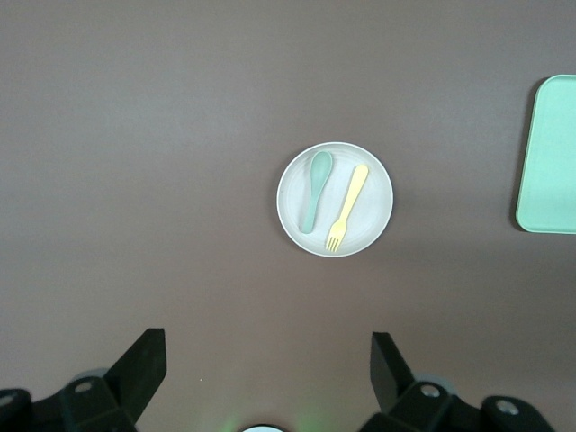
Operator: the plate at (x=371, y=213) how wide
Report lengths in inches.
Robot: 8.0 in
Operator: The fork at (x=361, y=171) from the spoon at (x=320, y=168), distance? Report lengths in inches.
Robot: 2.8 in
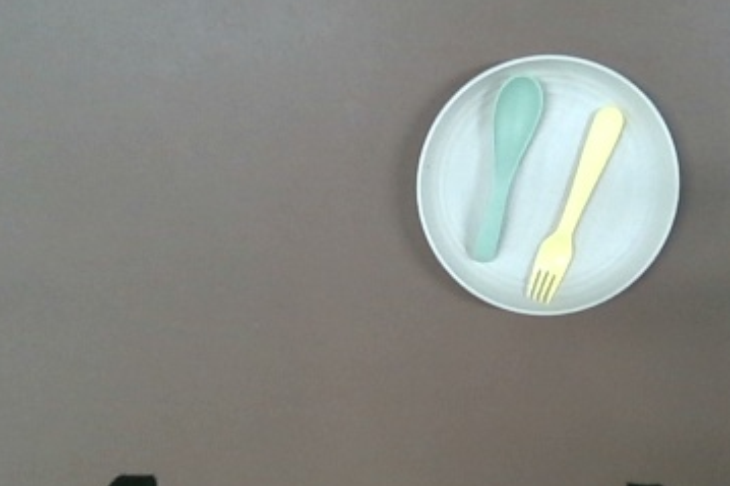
Operator: The plate at (x=623, y=232) from the spoon at (x=519, y=104), distance? Report lengths in inches.
Robot: 5.2 in
